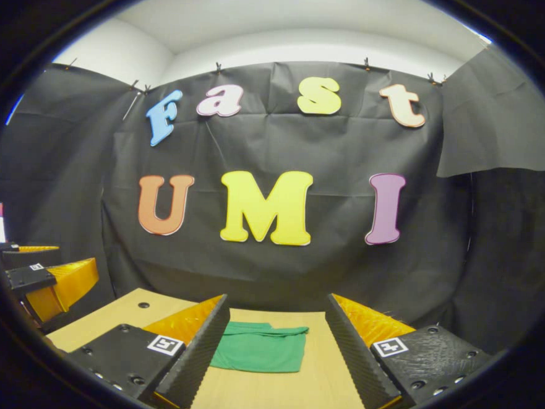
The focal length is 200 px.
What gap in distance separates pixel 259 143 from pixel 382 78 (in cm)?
93.2

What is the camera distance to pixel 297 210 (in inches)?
29.35

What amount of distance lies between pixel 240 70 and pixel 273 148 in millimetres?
657

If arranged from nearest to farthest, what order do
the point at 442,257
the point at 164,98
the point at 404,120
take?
the point at 442,257 → the point at 404,120 → the point at 164,98

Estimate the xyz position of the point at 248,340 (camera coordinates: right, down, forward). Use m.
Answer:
(-0.085, 0.505, 0.501)

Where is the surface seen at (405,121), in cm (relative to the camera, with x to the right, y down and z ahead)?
(66.9, -49.2, 75.5)

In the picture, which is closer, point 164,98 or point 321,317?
point 321,317

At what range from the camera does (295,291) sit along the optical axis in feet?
2.383

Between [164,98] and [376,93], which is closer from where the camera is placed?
[376,93]

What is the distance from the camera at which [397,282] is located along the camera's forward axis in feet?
2.214

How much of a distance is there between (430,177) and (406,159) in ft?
0.533

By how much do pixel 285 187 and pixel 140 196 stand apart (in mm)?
695

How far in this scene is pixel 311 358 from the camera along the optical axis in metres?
0.411

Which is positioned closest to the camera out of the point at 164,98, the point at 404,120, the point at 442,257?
the point at 442,257

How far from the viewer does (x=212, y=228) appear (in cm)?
76.7

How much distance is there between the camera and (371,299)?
2.322 ft

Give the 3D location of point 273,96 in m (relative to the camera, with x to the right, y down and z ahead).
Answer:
(0.001, -0.613, 0.850)

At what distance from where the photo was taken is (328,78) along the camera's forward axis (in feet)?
2.798

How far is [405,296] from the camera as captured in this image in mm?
644

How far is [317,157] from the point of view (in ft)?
2.560

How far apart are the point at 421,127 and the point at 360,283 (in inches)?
36.78

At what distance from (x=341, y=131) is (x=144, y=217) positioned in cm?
100.9

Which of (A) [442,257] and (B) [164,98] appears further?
(B) [164,98]
